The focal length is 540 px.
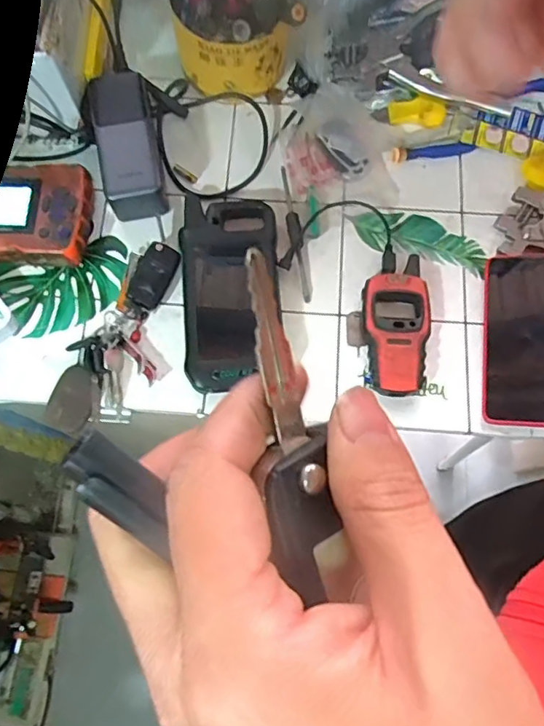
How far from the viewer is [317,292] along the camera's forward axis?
0.515 metres

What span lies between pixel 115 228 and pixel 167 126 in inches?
4.80

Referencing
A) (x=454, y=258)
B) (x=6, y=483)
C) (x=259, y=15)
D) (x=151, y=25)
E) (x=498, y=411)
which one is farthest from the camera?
(x=6, y=483)

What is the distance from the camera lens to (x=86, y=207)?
50.5 centimetres

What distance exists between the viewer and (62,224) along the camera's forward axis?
0.500 meters

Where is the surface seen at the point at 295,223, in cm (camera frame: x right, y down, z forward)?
(2.3, -13.5, 52.6)

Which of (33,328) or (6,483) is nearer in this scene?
(33,328)

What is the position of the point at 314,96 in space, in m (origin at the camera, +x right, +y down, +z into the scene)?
(0.043, -0.273, 0.559)

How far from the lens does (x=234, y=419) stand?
0.115m

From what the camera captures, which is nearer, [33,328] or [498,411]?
[33,328]

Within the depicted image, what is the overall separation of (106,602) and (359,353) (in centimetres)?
93.3

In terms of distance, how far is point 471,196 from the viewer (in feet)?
1.748

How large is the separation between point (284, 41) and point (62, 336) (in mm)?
357

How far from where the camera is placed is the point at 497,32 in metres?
0.100

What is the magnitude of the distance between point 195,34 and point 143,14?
6.03 inches

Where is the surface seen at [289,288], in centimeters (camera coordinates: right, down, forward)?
(1.7, -7.0, 51.4)

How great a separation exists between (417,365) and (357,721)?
1.342 feet

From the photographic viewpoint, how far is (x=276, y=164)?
54.6 centimetres

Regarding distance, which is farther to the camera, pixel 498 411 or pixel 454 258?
pixel 498 411

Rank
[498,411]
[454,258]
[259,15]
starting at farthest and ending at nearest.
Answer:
1. [498,411]
2. [454,258]
3. [259,15]

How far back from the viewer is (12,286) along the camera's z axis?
0.515 metres

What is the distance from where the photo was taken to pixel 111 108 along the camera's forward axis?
50.7 centimetres

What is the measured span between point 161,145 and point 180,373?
0.234 m
